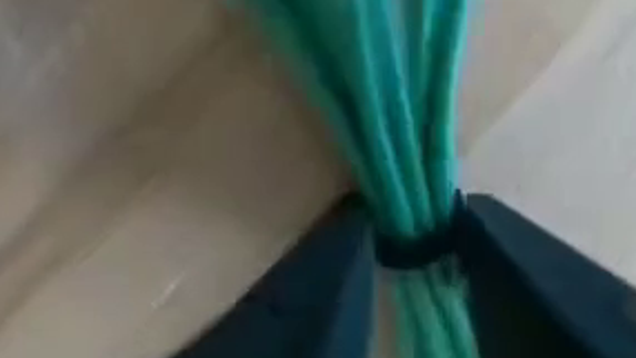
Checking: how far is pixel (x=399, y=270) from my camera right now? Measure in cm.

About 10.9cm

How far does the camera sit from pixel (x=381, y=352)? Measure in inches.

About 4.5in

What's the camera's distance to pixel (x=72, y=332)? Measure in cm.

About 10.9cm

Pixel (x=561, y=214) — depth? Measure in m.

About 0.120m

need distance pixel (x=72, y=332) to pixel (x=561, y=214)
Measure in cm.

About 7.8cm

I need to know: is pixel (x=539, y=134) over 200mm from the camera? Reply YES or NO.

NO

